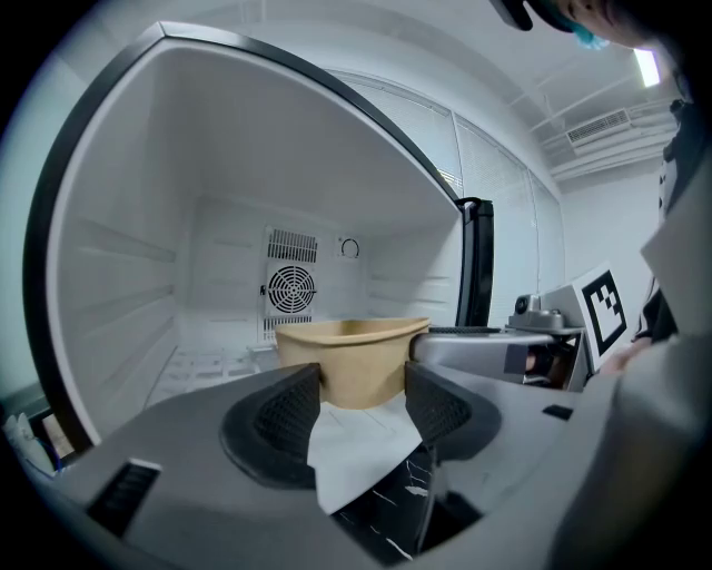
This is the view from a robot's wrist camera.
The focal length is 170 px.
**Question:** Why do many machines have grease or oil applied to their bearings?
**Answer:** Lubrication reduces friction and wear between the moving parts.

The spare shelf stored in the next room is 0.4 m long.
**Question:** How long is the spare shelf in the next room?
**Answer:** 0.4 m

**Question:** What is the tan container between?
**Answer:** The two black gripper fingers.

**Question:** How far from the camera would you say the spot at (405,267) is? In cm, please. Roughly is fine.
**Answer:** Its depth is about 31 cm.

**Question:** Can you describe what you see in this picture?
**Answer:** My gripper is holding a tan container in front of an open white compartment with vents in its back wall, while part of a person and a black-and-white marker are visible on the right.

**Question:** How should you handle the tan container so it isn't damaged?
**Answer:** I should grip its sides gently and keep it level so that it isn't crushed or tipped.

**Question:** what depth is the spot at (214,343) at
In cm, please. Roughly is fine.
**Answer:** Estimated at 20 cm.

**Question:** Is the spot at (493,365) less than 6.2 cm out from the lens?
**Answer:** no

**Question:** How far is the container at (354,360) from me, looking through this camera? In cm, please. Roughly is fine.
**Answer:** That's 8 cm.

